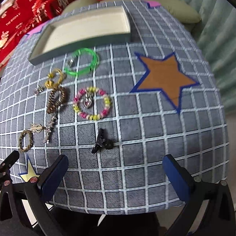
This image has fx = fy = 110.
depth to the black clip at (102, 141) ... 17.1 centimeters
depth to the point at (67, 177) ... 17.6 centimeters
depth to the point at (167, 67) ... 20.5 centimeters
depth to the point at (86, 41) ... 20.7 centimeters
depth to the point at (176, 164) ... 8.5 centimeters
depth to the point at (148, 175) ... 16.8 centimeters
